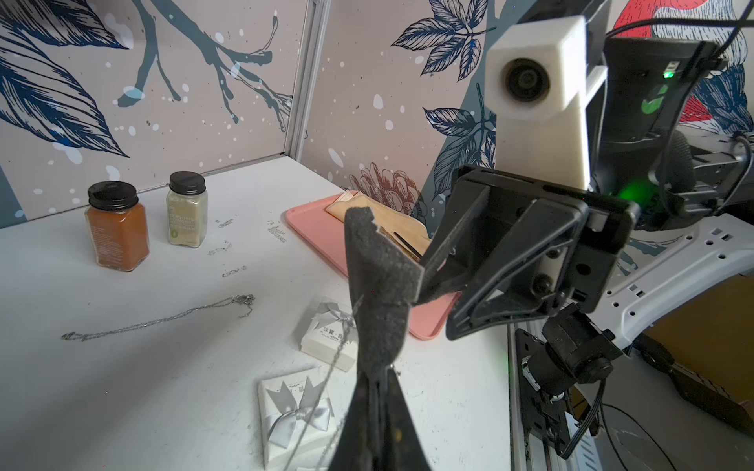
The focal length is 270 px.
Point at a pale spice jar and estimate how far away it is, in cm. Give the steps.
Position in the image: (187, 195)
Endpoints: (187, 171), (187, 245)
Size in the image = 245 - 171 = 74 px
True size ~ 11.0 cm
Distance from the camera = focal length * true size / size in the image = 270 * 11.0 / 74 = 40.1 cm
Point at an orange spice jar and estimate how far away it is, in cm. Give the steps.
Position in the image: (116, 216)
Endpoints: (108, 181), (127, 271)
Size in the image = sqrt((127 - 108)**2 + (271 - 181)**2) = 92 px
True size ~ 11.2 cm
Distance from the camera = focal length * true size / size in the image = 270 * 11.2 / 92 = 32.9 cm
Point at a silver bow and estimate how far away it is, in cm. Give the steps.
Position in the image: (281, 420)
Endpoints: (265, 419), (330, 403)
Size in the image = sqrt((330 - 265)**2 + (419 - 403)**2) = 67 px
True size ~ 6.9 cm
Distance from the camera = focal length * true size / size in the image = 270 * 6.9 / 67 = 27.8 cm
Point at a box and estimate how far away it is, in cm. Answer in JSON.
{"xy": [289, 393], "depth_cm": 29.6}
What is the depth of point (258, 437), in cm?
27.5
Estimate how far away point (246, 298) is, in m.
0.390
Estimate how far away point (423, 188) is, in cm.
74.3
